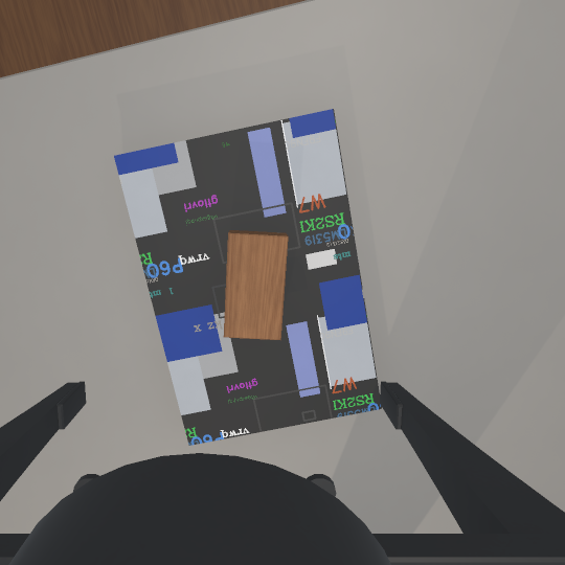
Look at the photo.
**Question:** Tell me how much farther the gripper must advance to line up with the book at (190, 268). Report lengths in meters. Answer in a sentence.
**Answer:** In the gripper's forward direction, the gap from the tips to the book at (190, 268) measures 0.208 meters.

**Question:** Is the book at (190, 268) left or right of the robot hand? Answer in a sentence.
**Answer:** To bring the tool in line with the book at (190, 268), nudge it left.

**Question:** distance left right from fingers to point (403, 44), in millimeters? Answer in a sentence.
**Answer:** Measured sideways from the fingers, the position of point (403, 44) is 119 millimeters right.

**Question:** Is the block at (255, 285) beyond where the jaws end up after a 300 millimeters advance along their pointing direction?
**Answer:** No.

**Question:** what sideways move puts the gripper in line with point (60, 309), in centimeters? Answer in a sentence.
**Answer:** Relative to the jaws, the side-to-side position of point (60, 309) is 15.6 centimeters left.

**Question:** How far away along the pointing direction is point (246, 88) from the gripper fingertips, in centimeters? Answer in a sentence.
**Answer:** The forward distance from the fingertips along the gripper's pointing direction to point (246, 88) is 22.3 centimeters.

